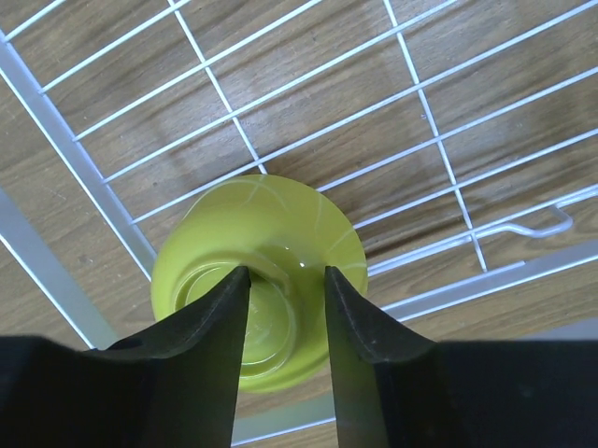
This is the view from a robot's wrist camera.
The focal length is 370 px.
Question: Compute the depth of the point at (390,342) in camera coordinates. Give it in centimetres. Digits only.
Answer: 7.5

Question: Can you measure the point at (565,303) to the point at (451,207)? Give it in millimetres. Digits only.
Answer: 109

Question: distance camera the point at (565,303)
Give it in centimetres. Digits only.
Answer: 24.8

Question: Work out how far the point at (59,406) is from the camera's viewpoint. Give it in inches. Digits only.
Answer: 1.6

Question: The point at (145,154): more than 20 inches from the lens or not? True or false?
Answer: False.

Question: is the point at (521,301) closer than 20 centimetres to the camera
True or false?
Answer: False.

